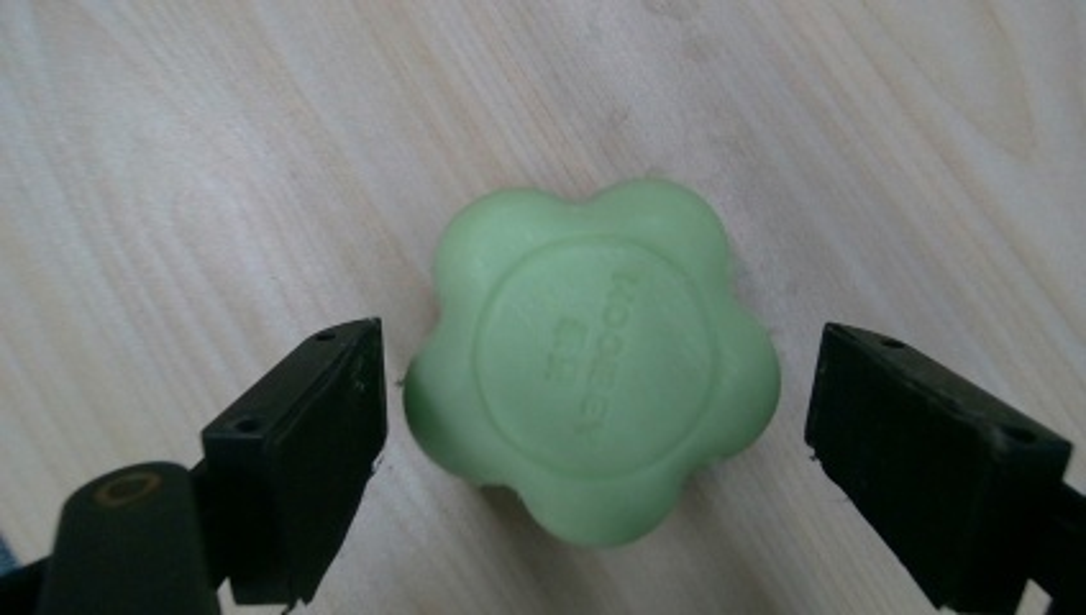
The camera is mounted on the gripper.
**Quick one: depth of the green flower-shaped soap?
1. 0.17 m
2. 0.09 m
3. 0.05 m**
2.

**Does the green flower-shaped soap fit in 0.1 m of space side to side?
1. No
2. Yes**
2.

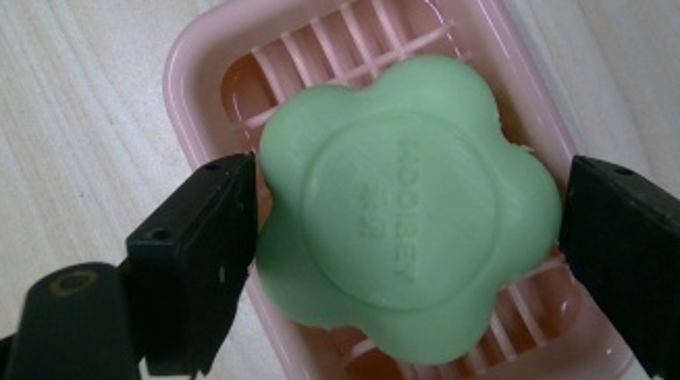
**Quick one: depth of the soap dish?
1. 0.13 m
2. 0.08 m**
1.

